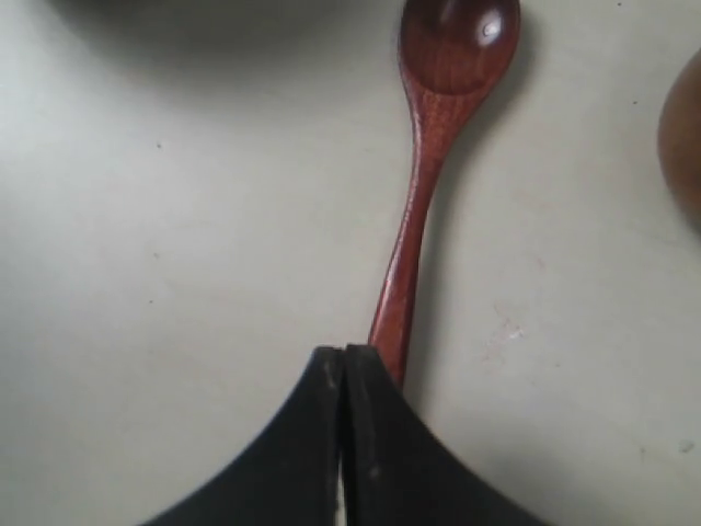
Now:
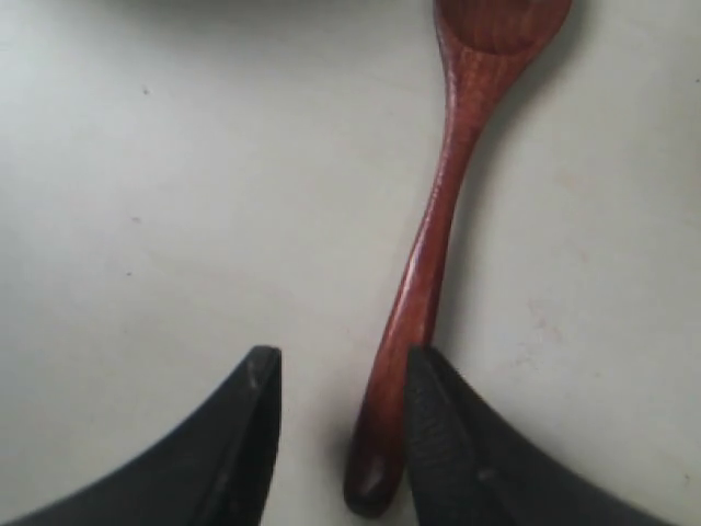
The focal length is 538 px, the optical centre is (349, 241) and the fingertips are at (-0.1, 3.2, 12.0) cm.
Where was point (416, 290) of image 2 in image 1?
[394, 300]
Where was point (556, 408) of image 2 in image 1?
[523, 396]
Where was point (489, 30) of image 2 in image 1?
[447, 73]
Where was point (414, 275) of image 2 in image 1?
[392, 287]
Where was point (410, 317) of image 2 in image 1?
[389, 323]
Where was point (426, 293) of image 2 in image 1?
[402, 302]
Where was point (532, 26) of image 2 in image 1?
[484, 68]
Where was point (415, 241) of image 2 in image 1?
[391, 258]
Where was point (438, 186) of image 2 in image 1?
[409, 211]
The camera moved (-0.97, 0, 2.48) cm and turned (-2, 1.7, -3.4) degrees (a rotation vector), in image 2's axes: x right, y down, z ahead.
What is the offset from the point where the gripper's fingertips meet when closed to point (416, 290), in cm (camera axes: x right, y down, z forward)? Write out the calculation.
Match in image 1: (394, 300)
Lens distortion: small
With the camera's turn undone = (394, 300) rotated by (2, -1.7, 3.4) degrees = (375, 283)
Shift in x = 375 - 416 = -41 px
Pixels from centre = 375 - 349 = 26 px
Depth = (focal length × move right - pixels from centre × move ahead) / shift = (538 × (-0.97) - 26 × 2.48) / (-41) = (-521.86 - 64.48) / (-41) = -586.34 / (-41) = 14.3 cm
Right of the camera = (x - centre x) × depth / focal length = (416 - 349) × 14.3 / 538 = 1.8 cm
Down from the camera = (y - centre y) × depth / focal length = (290 - 241) × 14.3 / 538 = 1.3 cm
Offset = (right, down, depth) - fingertips = (1.8, 1.3, 14.3) - (-0.1, 3.2, 12.0) = (1.9, -1.9, 2.3) cm
If I closed now, would that point be between the fingertips? no
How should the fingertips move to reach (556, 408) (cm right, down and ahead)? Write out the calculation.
Match in image 1: (523, 396)
Lens distortion: small
With the camera's turn undone = (523, 396) rotated by (2, -1.7, 3.4) degrees = (495, 384)
Shift in x = 495 - 556 = -61 px
Pixels from centre = 495 - 349 = 146 px
Depth = (focal length × move right - pixels from centre × move ahead) / shift = (538 × (-0.97) - 146 × 2.48) / (-61) = (-521.86 - 362.08) / (-61) = -883.94 / (-61) = 14.5 cm
Right of the camera = (x - centre x) × depth / focal length = (556 - 349) × 14.5 / 538 = 5.6 cm
Down from the camera = (y - centre y) × depth / focal length = (408 - 241) × 14.5 / 538 = 4.5 cm
Offset = (right, down, depth) - fingertips = (5.6, 4.5, 14.5) - (-0.1, 3.2, 12.0) = (5.7, 1.3, 2.5) cm
If I closed now, would that point be between the fingertips? no
